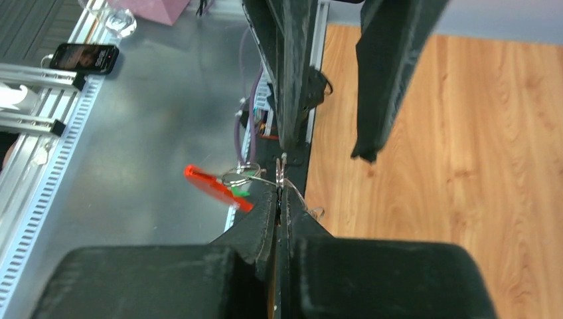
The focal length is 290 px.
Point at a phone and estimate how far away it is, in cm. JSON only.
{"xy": [88, 59], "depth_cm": 62.5}
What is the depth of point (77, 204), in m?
0.531
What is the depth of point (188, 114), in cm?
58.6
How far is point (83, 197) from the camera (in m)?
0.535
